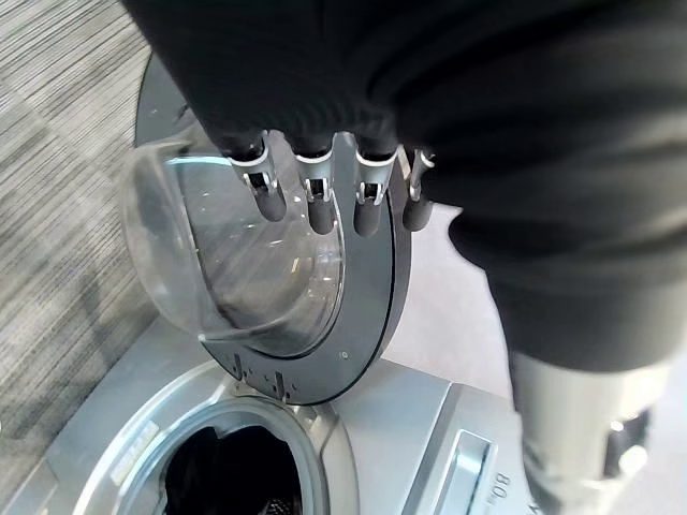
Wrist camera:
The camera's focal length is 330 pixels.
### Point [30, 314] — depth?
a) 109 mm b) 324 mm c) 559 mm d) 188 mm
c

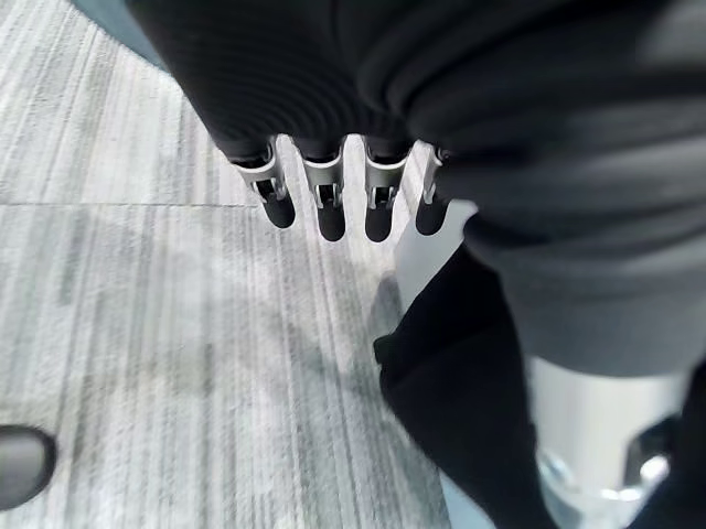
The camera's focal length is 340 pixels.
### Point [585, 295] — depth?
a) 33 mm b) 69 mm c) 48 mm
c

